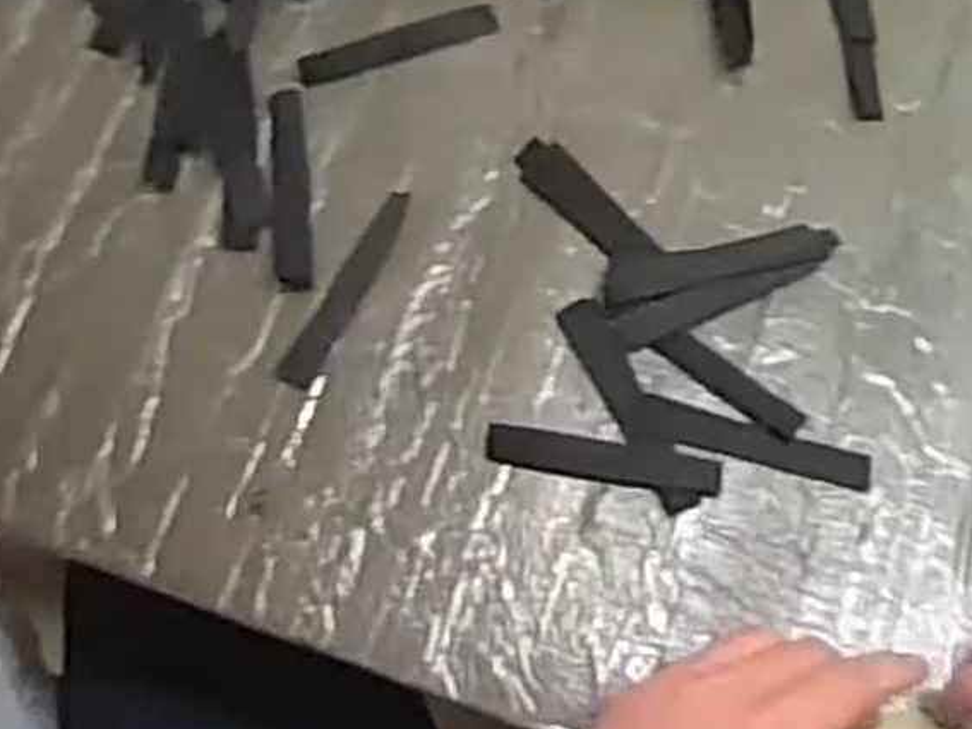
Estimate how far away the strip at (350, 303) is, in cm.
56.3
